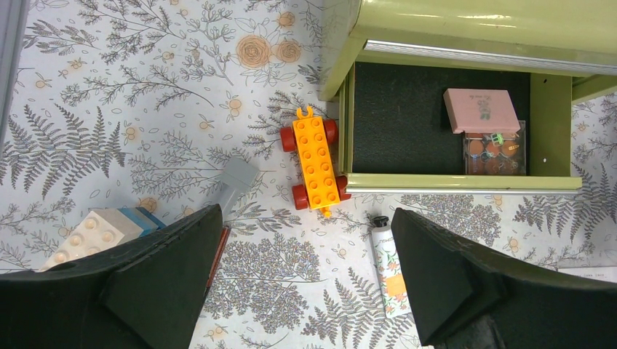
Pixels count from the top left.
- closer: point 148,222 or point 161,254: point 161,254
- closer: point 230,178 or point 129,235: point 129,235
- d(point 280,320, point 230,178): 6.5 inches
